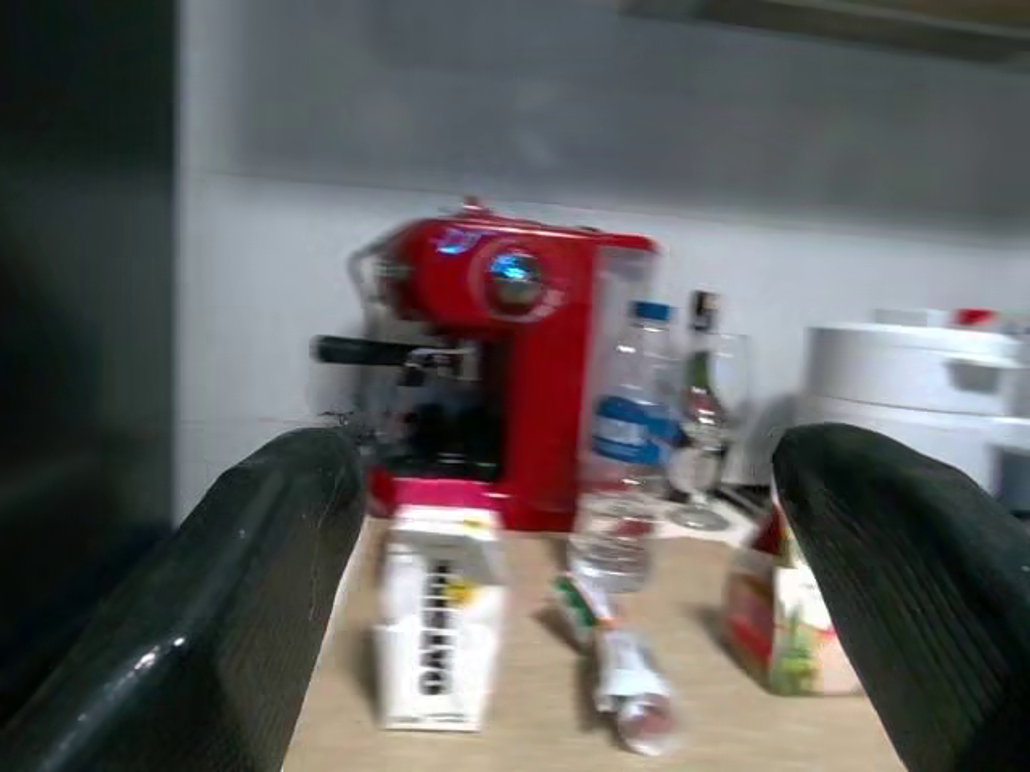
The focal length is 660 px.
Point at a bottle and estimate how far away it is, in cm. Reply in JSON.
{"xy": [631, 430], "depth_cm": 46.0}
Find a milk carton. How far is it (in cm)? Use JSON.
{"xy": [441, 591], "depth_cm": 30.8}
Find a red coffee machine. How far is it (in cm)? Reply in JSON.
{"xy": [520, 298], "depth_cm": 56.6}
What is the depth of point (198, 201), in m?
0.764
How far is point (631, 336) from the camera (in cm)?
47.6
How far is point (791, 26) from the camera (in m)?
0.816
